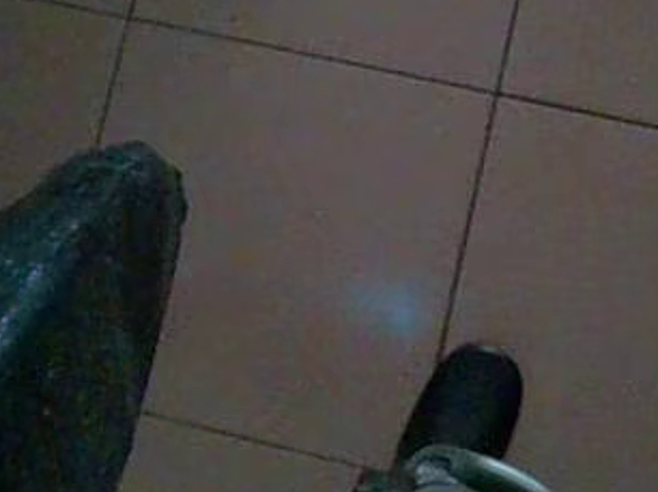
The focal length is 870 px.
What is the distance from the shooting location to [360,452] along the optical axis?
2.207 ft

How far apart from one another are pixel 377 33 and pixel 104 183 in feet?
2.008

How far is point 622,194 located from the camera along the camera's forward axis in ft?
2.103

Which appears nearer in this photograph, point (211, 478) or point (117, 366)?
point (117, 366)

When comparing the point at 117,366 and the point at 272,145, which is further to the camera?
the point at 272,145

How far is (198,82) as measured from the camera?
0.689 metres

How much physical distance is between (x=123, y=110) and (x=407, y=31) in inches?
9.13

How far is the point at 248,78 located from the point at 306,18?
6.6 centimetres

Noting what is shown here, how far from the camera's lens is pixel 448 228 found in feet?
2.165

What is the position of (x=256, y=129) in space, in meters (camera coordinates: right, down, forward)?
(-0.056, -0.091, 0.683)

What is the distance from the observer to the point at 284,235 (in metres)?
0.679

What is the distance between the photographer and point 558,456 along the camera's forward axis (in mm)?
642

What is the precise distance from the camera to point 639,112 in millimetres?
642

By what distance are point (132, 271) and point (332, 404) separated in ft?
1.968

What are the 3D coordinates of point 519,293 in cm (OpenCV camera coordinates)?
(14.2, 3.4, 64.9)

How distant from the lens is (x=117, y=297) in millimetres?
82

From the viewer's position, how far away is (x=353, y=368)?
2.208 feet

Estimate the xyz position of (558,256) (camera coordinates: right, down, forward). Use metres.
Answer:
(0.171, 0.008, 0.646)

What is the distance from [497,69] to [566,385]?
9.56 inches

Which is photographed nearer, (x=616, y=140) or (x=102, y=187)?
(x=102, y=187)
